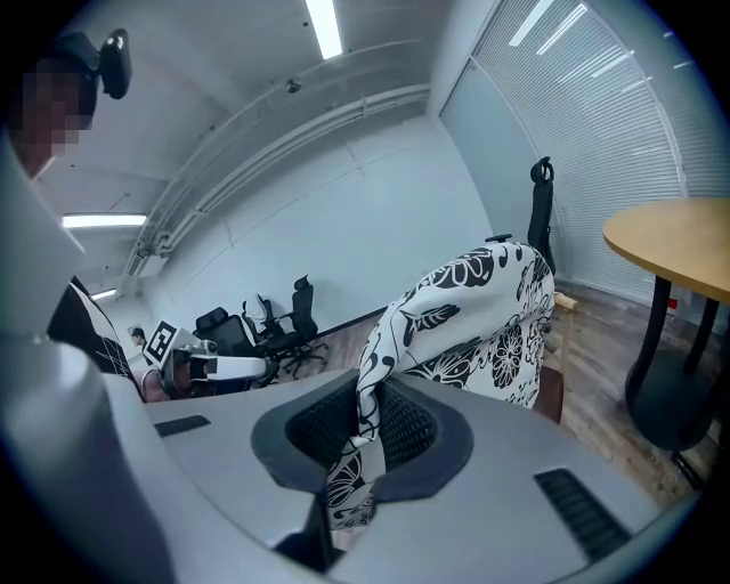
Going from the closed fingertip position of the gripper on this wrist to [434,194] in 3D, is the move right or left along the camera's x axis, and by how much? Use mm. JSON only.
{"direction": "right", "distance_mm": 933}

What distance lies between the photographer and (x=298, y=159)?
7.188 feet

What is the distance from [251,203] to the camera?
2364mm

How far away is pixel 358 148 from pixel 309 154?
748mm

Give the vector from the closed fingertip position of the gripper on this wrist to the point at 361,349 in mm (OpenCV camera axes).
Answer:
(-73, 675, 1820)

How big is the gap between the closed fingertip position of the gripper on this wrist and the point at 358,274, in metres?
2.44

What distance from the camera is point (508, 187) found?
142.4 cm

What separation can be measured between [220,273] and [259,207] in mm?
1427

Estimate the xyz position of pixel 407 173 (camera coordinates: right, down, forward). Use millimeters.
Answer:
(562, -1591, 2159)

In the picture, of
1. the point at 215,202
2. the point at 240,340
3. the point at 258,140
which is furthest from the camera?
the point at 215,202

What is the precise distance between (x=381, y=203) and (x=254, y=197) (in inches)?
80.68

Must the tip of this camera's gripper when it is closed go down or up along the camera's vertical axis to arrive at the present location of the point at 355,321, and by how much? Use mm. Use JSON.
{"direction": "down", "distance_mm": 488}

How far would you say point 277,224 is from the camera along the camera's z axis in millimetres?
2418

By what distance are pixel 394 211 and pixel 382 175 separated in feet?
1.84

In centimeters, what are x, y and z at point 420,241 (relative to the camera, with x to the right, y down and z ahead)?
(74.7, -64.8, 236.7)

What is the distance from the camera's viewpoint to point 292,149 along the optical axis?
6.134ft

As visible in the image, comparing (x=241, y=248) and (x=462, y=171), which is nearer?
(x=462, y=171)

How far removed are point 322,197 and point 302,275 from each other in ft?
3.92

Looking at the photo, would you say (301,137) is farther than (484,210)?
No

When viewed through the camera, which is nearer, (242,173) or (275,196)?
(242,173)

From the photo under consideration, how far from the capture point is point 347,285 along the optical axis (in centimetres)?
257.7

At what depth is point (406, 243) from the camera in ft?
7.85

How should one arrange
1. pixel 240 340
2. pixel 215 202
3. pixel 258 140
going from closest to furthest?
pixel 240 340
pixel 258 140
pixel 215 202

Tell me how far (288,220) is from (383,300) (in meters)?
1.91

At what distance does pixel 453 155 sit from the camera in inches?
77.44

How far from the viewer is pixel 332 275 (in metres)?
2.55

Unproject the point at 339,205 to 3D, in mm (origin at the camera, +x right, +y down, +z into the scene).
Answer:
(-410, -1160, 2334)
